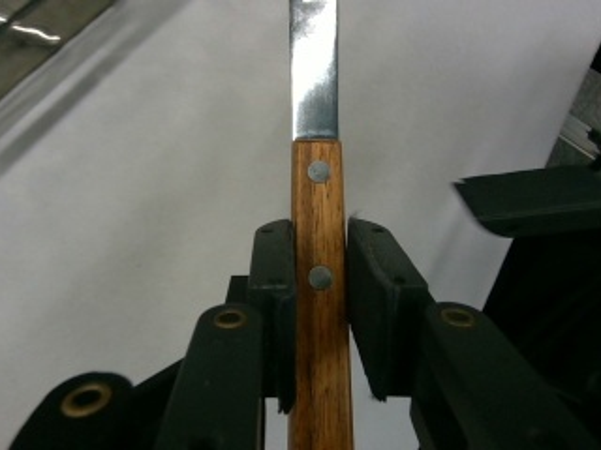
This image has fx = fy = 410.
Measured point to point, the wooden handle near column 320, row 282 and pixel column 89, row 197 are 132 millimetres apart.
The estimated depth of the wooden handle near column 320, row 282 from the camera is 87 millimetres.
The front-to-back separation from pixel column 89, row 197 back to pixel column 502, row 38 is 92 millimetres.
